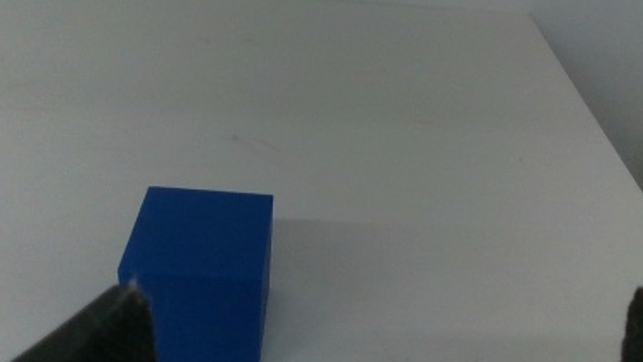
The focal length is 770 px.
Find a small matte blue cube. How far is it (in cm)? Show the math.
Pixel: (198, 251)
Edge pixels: (119, 277), (266, 285)
Size in pixels = √((266 - 119)² + (285 - 277)²) = 147 px
True size ≈ 5.1 cm
Distance = focal length · true size / size in pixels = 770 · 5.1 / 147 = 26.7 cm
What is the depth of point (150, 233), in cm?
28.4
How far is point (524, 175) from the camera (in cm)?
44.2
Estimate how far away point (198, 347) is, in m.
0.286
